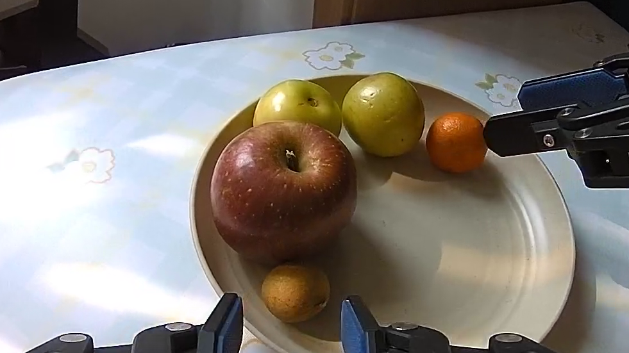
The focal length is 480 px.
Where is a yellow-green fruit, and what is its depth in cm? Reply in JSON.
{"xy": [381, 109], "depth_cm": 25.3}
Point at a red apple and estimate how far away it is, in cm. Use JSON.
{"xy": [282, 196], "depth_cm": 19.0}
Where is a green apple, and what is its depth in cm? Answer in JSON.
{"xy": [303, 100], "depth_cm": 24.7}
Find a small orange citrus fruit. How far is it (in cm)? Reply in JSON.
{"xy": [456, 147], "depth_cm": 25.7}
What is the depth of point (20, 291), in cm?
21.5
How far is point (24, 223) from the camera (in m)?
0.242
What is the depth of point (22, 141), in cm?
28.5
